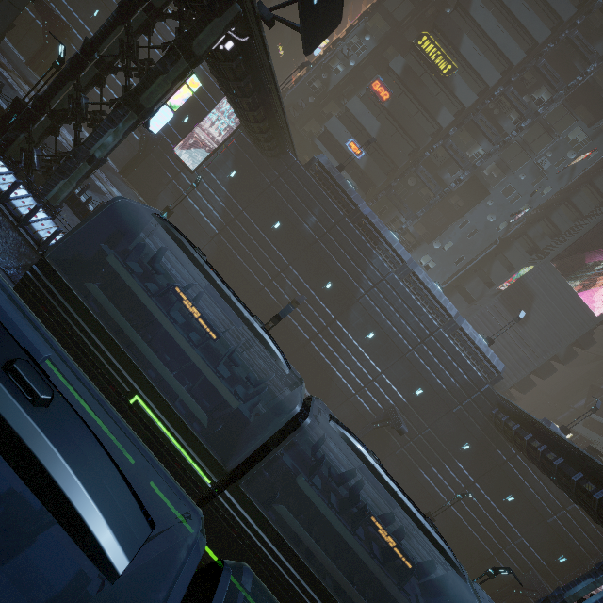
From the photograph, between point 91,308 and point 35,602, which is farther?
point 91,308

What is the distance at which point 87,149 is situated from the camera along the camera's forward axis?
12.3 m

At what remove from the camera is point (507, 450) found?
24.8m

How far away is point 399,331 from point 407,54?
29.9 m

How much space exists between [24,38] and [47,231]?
28166 mm

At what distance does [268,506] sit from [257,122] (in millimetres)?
19739

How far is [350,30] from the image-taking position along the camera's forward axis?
35.0 m

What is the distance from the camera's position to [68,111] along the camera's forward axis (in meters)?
12.1

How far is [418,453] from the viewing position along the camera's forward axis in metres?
25.5

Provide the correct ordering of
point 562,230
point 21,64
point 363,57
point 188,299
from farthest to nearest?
1. point 562,230
2. point 363,57
3. point 21,64
4. point 188,299

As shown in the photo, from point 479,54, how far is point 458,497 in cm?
4122

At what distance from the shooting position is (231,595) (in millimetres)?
9570

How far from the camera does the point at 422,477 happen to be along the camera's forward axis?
84.0ft

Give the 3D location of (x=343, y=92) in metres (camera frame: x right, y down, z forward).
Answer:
(4.96, -24.70, 35.69)

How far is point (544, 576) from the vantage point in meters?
25.3

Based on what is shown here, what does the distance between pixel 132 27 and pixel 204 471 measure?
16.2m

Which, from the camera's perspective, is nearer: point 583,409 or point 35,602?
point 35,602

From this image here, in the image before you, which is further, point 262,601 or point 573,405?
point 573,405

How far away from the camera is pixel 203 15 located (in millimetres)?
11344

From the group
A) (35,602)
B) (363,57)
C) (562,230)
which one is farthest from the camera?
(562,230)

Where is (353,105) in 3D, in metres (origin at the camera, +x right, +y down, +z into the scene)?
(5.70, -21.32, 32.88)

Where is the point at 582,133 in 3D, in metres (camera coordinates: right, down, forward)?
(31.45, -18.81, 33.72)

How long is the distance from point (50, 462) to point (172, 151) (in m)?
27.0
